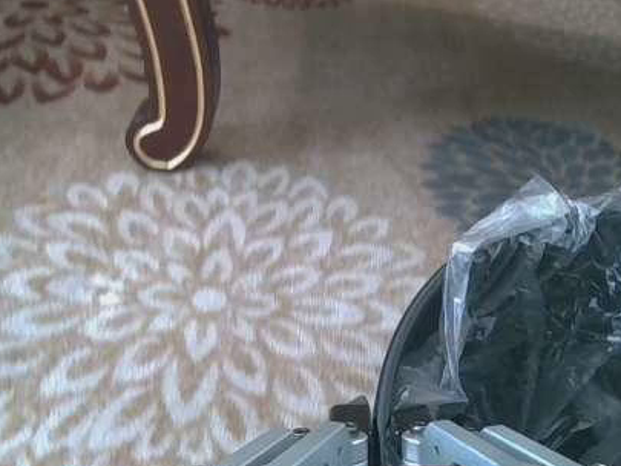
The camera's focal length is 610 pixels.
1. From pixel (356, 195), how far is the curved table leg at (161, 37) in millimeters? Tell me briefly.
Around 265 mm.
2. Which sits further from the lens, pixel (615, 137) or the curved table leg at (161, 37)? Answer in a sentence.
Pixel (615, 137), it's more distant.
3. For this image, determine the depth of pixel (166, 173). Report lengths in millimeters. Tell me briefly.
Close to 698 mm.
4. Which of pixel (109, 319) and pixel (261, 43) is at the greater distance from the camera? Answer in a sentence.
It's pixel (261, 43).
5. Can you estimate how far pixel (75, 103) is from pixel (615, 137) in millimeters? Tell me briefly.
Roughly 762 mm.
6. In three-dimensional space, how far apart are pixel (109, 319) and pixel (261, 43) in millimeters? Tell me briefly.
Somewhere around 598 mm.
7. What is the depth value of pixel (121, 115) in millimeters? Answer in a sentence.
The depth is 778 mm.
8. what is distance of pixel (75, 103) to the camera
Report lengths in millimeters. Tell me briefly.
786 mm.
